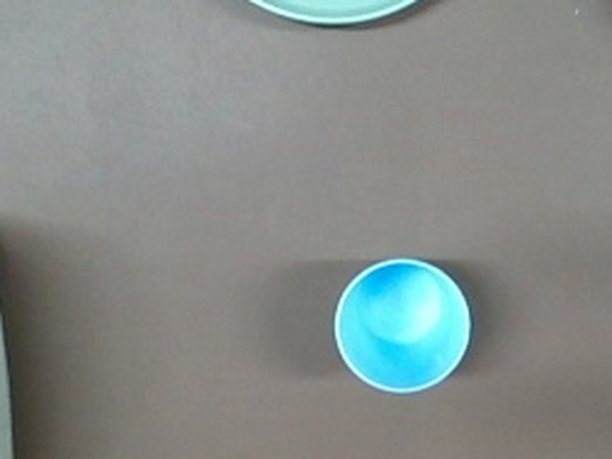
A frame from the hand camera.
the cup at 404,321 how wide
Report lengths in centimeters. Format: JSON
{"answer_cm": 8.5}

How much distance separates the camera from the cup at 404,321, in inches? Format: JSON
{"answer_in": 24.3}

